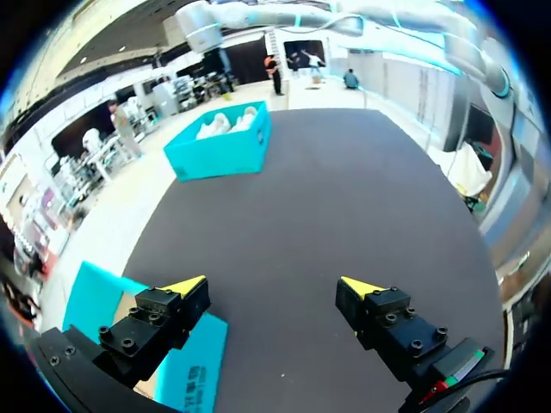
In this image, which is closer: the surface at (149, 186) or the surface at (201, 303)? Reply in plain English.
The surface at (201, 303) is closer to the camera.
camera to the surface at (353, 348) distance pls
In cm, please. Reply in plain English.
Around 19.6 cm.
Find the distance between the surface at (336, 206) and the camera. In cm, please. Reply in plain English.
Approximately 39.5 cm.
